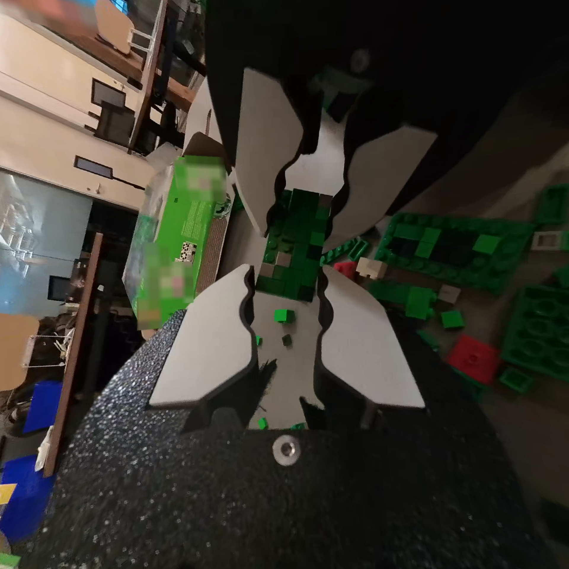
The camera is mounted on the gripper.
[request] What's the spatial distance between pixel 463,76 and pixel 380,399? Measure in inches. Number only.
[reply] 3.7
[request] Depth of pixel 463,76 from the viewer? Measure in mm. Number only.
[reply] 69
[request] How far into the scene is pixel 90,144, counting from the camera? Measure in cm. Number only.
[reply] 337.2
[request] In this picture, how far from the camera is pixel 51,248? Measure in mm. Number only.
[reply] 2923
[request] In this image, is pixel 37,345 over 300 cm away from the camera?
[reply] No.
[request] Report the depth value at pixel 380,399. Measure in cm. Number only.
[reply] 6.3
